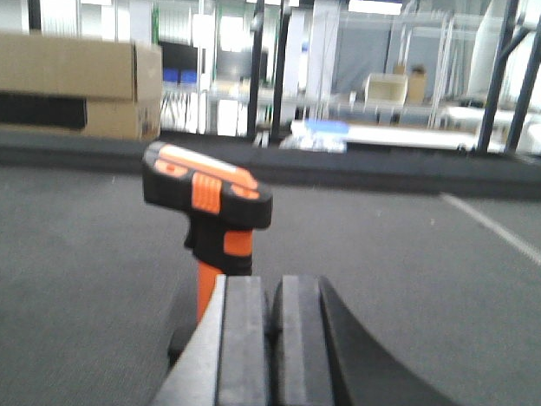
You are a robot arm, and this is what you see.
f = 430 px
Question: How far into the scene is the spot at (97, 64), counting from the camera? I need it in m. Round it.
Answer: Approximately 0.94 m.

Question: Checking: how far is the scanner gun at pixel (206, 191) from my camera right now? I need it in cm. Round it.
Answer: It's 31 cm away.

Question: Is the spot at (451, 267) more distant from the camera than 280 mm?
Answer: Yes

